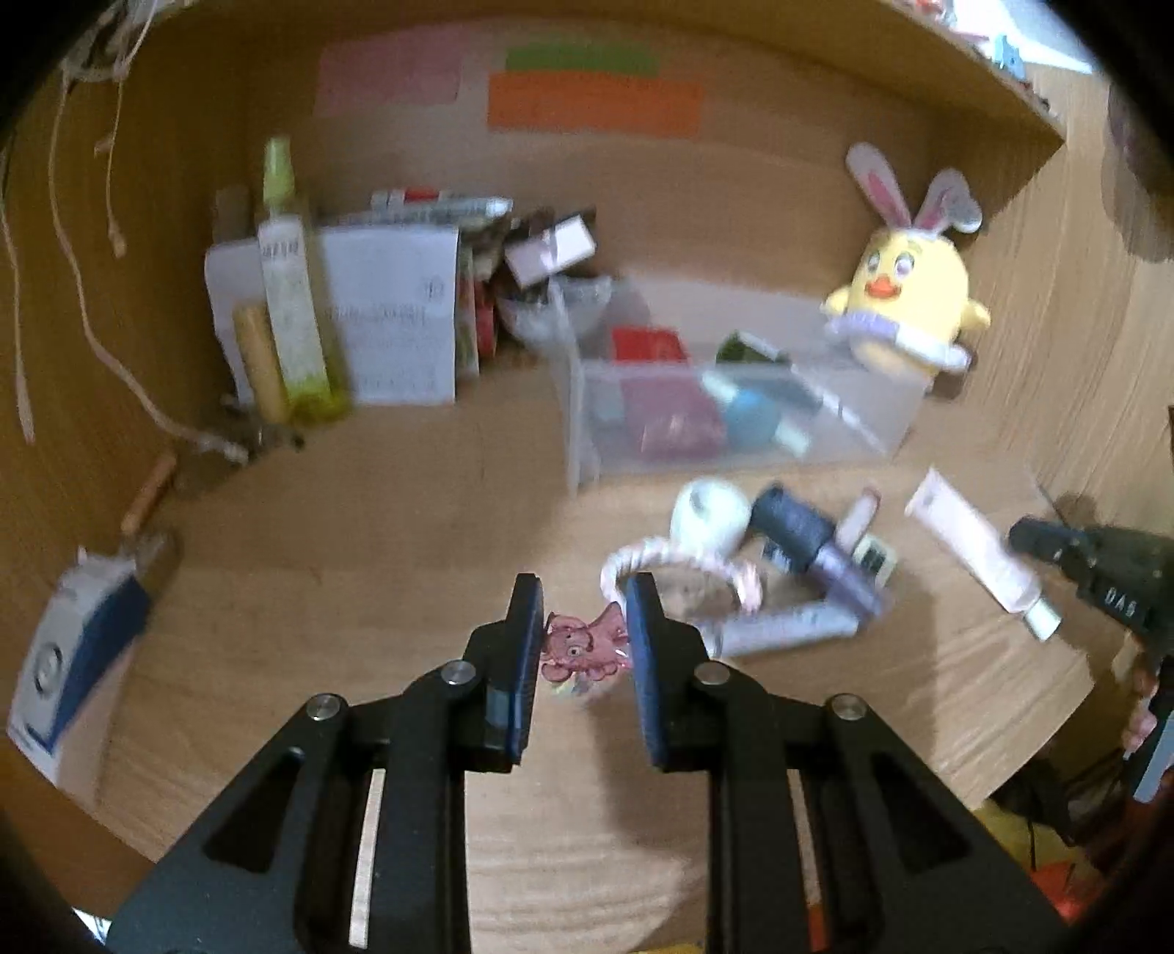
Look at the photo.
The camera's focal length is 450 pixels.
(1) A gripper starting at the camera moves straight at a fixed speed. Which of the white tape roll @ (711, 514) or the pink charm takes less time to reach?
Solution: the pink charm
(2) In a camera coordinate system whose z axis points into the scene, would the white tape roll sit at a higher z than the pink charm?
Solution: yes
